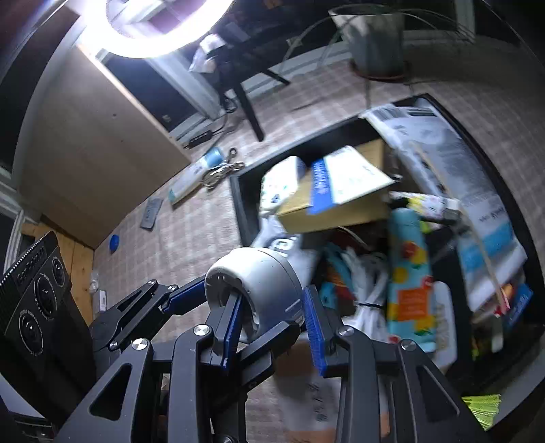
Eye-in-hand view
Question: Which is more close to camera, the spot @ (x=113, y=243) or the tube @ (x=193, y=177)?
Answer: The tube

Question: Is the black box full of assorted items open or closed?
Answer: It is open, with its contents showing.

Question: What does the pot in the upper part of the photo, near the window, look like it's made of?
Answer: It looks like it's made of metal.

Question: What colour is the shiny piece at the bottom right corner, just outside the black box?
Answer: Green

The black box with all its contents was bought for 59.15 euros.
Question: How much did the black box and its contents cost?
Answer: The black box and its contents cost 59.15 euros.

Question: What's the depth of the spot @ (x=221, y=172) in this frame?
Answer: 35.6 centimeters

